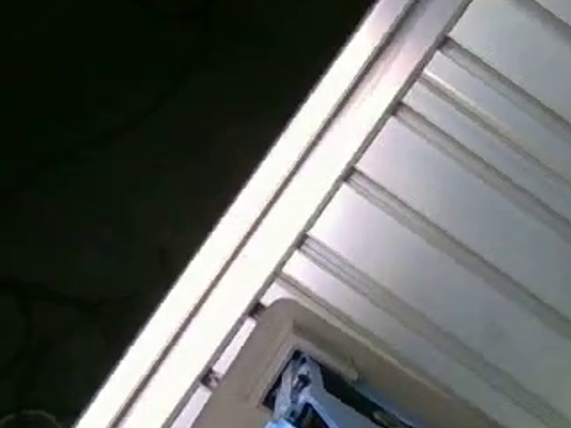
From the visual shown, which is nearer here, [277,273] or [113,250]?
[277,273]

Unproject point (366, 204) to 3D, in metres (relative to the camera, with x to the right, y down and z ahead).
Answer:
(0.039, -0.005, 0.337)

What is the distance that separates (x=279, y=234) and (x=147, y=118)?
0.84 metres

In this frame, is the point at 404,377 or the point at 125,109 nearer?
the point at 404,377

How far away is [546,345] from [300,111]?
0.535 ft

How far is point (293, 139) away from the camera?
339 mm

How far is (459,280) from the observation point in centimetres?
33.5

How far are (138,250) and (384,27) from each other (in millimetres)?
844

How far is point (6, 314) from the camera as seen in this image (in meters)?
1.12

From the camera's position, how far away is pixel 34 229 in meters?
1.13

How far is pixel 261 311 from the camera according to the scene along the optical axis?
0.34 meters

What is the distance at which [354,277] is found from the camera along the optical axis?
336 millimetres

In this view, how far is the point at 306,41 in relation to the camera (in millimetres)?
1140

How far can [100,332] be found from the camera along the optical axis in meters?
1.12

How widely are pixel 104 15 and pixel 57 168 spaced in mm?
254

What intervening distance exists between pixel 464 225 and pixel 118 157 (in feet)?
2.86

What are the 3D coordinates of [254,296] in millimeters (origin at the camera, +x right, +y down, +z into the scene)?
(-15, 40, 336)

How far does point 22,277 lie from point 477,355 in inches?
37.03

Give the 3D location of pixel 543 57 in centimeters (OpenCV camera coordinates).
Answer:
(12.5, -7.6, 34.0)

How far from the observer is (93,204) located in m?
1.13

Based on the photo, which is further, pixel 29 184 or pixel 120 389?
pixel 29 184
